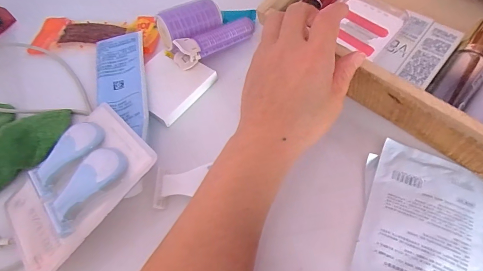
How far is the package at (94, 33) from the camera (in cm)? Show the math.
Edges: (34, 38), (159, 37)
Actual span ≈ 16.9 cm
Span in pixels = sqrt((159 - 34)^2 + (38 - 37)^2) = 125 px
Focal length ≈ 310 px
Depth = focal length * actual span / span in pixels = 310 * 16.9 / 125 = 41.9 cm
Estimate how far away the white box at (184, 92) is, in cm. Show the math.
Edges: (200, 62), (150, 112)
Actual span ≈ 8.0 cm
Span in pixels = sqrt((200 - 150)^2 + (112 - 62)^2) = 71 px
Depth = focal length * actual span / span in pixels = 310 * 8.0 / 71 = 34.9 cm
